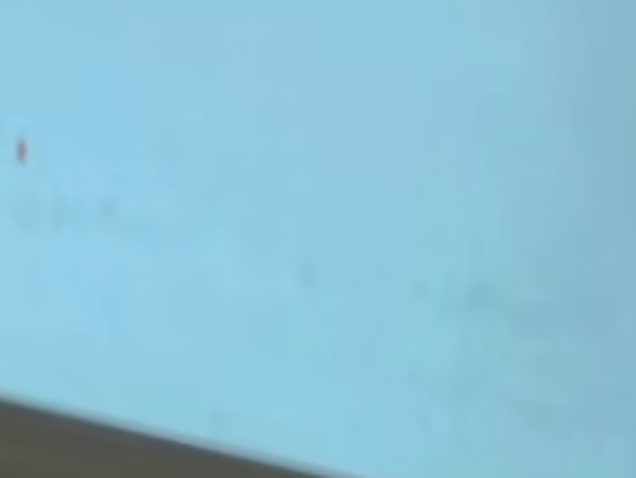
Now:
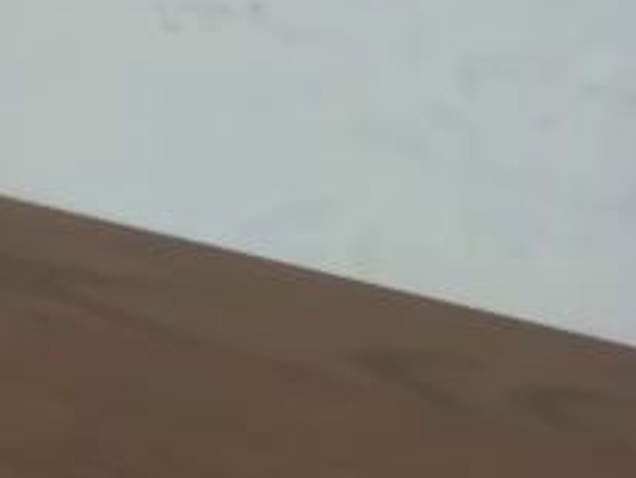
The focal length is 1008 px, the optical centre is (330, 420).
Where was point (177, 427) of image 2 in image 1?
out of view
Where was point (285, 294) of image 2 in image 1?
[142, 471]
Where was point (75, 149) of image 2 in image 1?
out of view
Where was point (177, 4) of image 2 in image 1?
[34, 202]
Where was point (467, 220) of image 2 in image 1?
[314, 398]
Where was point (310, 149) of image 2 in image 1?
[165, 333]
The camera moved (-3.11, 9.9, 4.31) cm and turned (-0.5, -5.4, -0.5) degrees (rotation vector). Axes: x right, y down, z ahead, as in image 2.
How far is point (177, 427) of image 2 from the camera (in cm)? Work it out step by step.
Match in image 1: out of view, so can't triangulate
Depth ≈ 45.2 cm
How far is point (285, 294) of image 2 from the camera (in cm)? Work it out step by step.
Match in image 1: (142, 471)
Lens distortion: small
Corrected for the turn = (142, 471) rotated by (0.5, 5.4, 0.5) degrees = (239, 460)
Disparity in y = 460 − 294 = 166 px
Pixels from centre = 460 − 420 = 40 px
Depth = (focal length × move down − pixels from centre × move ahead) ÷ disparity = (1008 × 9.9 − 40 × 4.31) ÷ 166 = (9979.2 − 172.4) ÷ 166 = 9806.8 ÷ 166 = 59.1 cm
